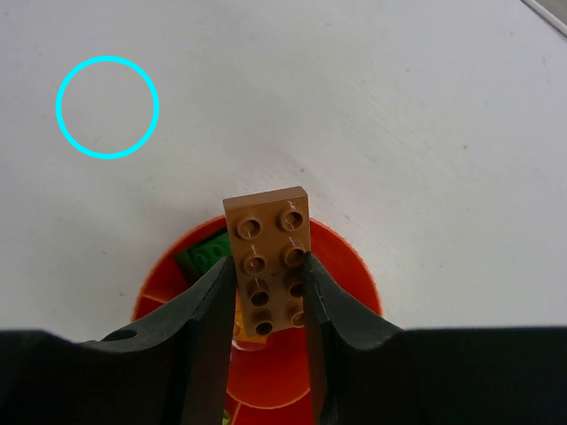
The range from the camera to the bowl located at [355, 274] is 23.4 cm.
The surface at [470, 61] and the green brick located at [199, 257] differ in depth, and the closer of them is the green brick located at [199, 257].
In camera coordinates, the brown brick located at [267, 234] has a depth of 14.0 cm.
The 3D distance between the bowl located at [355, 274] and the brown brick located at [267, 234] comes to 11.2 cm.
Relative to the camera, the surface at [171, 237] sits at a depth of 29.7 cm.
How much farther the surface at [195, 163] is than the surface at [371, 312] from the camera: 21.7 cm.
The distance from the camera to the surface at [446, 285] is 34.0 cm.
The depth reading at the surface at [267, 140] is 31.7 cm.
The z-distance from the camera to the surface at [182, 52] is 30.9 cm.
